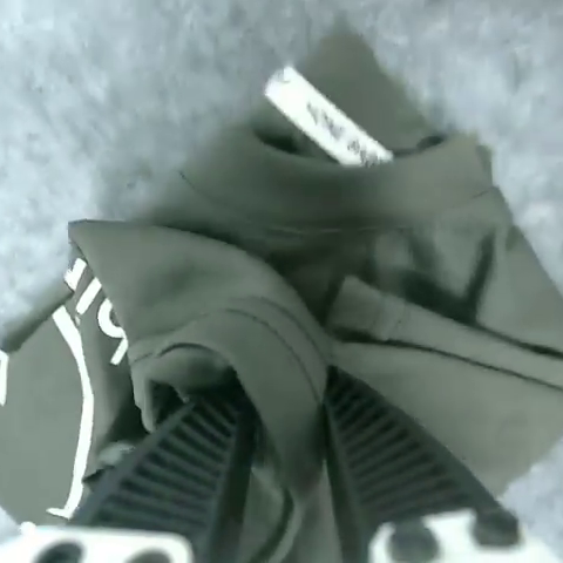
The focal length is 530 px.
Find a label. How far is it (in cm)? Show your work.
Location: (289, 90)
Opposite edges: (272, 78), (372, 164)
Apparent size = √((372 - 272)² + (164 - 78)²) = 132 px
True size ≈ 3.5 cm
Depth = focal length · true size / apparent size = 530 · 3.5 / 132 = 14.1 cm
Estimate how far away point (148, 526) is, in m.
0.080
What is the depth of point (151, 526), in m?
0.080
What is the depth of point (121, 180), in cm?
16.8
